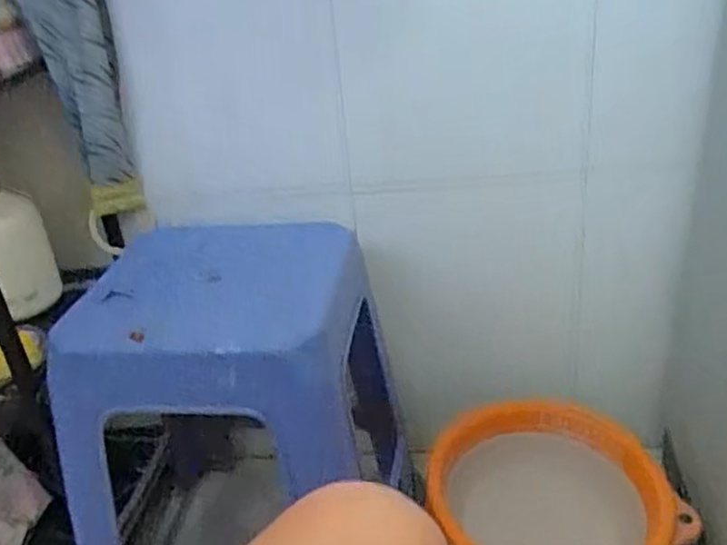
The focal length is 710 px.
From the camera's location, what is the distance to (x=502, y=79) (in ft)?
2.283

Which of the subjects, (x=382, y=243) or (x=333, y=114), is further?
(x=382, y=243)

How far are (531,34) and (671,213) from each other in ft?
1.220

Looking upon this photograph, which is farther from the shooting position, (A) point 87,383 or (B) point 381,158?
(B) point 381,158

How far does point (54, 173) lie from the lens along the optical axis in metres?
0.775

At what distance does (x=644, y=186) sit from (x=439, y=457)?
38.9 cm

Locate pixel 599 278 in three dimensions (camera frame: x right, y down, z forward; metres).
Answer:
(0.309, 0.008, 0.925)

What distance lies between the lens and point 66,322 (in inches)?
25.26

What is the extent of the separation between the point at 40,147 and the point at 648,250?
2.344 feet

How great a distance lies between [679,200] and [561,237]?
0.488 ft

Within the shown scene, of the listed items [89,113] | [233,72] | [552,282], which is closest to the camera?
[89,113]

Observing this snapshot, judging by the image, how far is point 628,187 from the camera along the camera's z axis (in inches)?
31.99

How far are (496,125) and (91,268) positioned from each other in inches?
21.43

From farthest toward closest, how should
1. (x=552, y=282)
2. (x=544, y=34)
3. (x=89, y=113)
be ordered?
(x=552, y=282), (x=89, y=113), (x=544, y=34)

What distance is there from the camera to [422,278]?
1072 millimetres

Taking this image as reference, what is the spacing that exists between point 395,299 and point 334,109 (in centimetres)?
36.6

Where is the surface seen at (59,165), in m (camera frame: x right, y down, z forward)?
(-0.329, -0.116, 0.774)

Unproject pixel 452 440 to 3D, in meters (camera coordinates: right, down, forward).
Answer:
(0.101, 0.190, 0.802)

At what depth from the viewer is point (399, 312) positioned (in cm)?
109.0

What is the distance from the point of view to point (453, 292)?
1.023 meters

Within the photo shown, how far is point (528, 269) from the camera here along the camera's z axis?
3.088ft

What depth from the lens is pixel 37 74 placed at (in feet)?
2.388

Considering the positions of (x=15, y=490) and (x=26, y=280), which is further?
(x=15, y=490)
